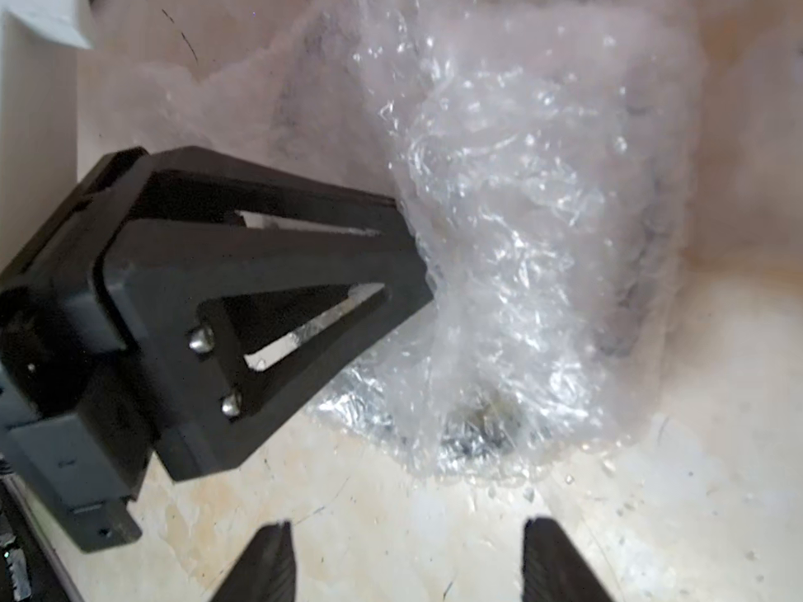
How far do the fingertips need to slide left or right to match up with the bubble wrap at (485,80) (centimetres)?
1.9 centimeters right

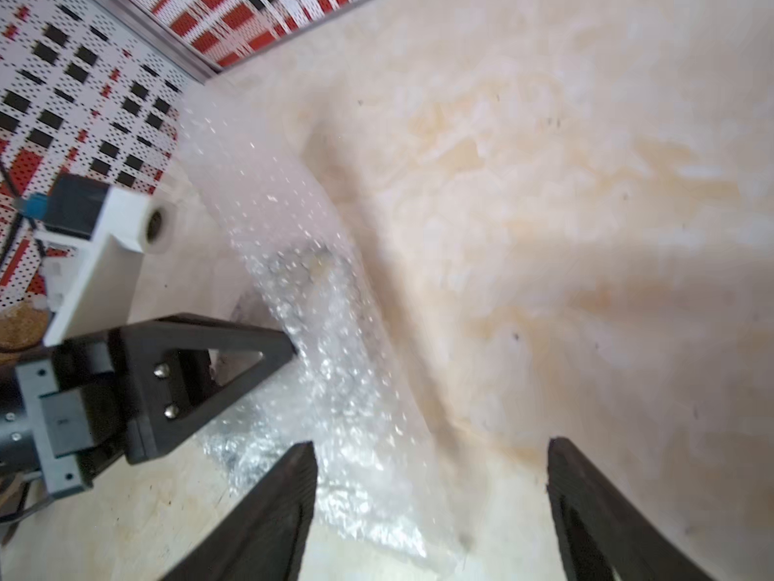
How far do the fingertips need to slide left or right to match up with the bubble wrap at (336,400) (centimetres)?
5.0 centimeters left

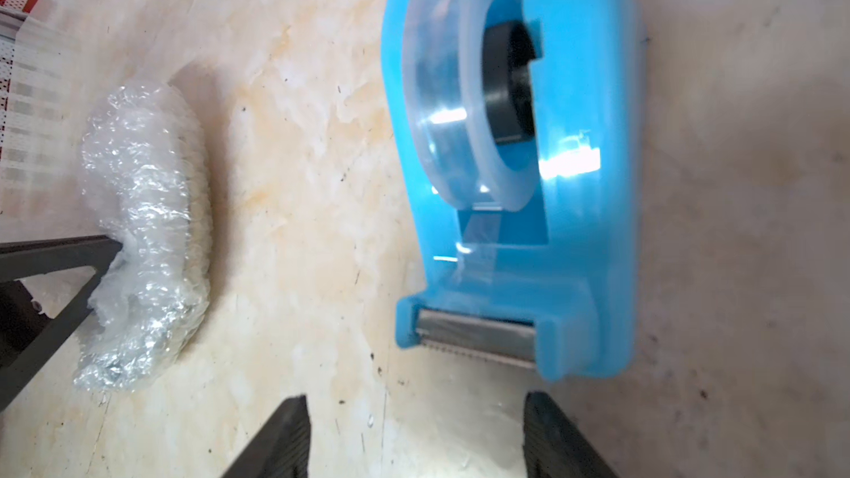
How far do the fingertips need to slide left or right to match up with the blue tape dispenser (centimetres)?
2.0 centimeters right

